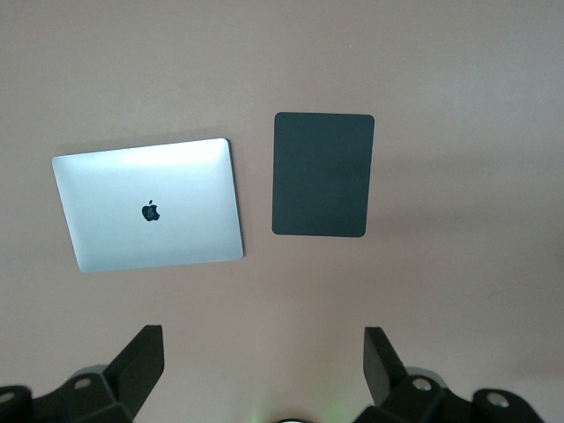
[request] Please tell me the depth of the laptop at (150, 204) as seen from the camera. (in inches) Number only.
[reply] 23.3
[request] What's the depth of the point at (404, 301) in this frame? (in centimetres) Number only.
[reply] 63.5
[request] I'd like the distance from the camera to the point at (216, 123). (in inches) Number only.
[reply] 22.3
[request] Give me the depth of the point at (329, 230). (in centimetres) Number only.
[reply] 60.5
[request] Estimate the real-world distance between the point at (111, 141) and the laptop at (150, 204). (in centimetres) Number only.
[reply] 12.4
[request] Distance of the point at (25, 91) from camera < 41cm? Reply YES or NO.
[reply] NO.
